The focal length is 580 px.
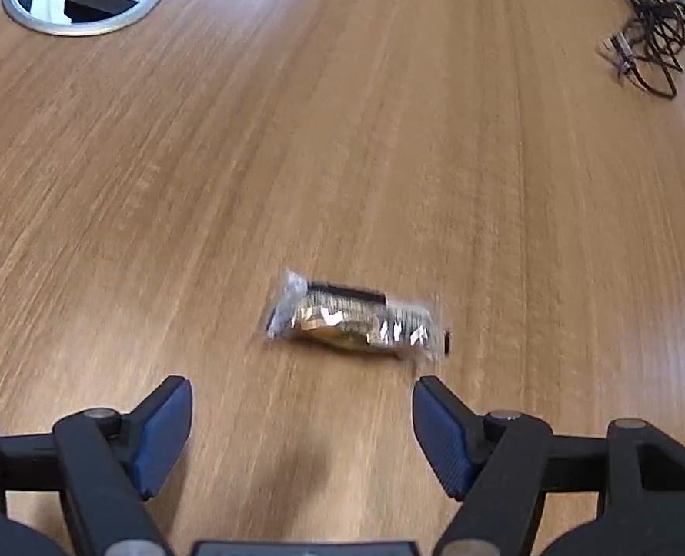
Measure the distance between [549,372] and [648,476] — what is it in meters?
0.17

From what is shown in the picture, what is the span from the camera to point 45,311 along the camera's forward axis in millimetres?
185

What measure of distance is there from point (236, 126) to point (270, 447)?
14.8 cm

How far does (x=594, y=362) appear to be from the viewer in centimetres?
26.4

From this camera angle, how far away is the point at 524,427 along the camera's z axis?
0.10 meters

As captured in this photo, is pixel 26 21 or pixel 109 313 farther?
pixel 26 21

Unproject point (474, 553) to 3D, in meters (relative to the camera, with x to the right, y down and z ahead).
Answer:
(0.017, 0.034, 0.064)

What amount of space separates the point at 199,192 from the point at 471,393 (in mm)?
140

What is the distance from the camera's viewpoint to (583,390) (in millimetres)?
252

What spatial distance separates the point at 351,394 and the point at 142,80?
0.17 m

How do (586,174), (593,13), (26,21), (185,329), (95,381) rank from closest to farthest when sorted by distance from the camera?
(95,381) < (185,329) < (26,21) < (586,174) < (593,13)

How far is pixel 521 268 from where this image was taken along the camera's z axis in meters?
0.28

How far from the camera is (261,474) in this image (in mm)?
185

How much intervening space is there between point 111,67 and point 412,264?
0.17 m

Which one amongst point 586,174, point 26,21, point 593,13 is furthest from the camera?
point 593,13

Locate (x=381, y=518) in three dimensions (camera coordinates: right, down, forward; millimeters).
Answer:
(15, 85, 191)

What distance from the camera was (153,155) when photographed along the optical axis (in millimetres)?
234

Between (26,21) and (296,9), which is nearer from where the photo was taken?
(26,21)

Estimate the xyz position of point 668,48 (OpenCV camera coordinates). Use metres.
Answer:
(0.359, -0.242, 0.515)

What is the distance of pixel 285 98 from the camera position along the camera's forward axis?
10.99 inches

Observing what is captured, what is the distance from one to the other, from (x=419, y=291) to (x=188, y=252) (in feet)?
0.32

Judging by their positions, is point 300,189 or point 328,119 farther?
point 328,119

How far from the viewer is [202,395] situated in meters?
0.19
